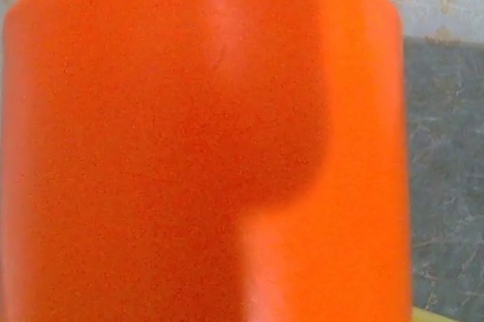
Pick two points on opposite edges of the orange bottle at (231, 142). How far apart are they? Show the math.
Physical span ≈ 4.6 cm
Edge pixels: (3, 142), (405, 142)
Span in pixels = 405 - 3 = 402 px
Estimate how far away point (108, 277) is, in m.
0.052
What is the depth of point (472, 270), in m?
0.291
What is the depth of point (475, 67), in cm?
51.5
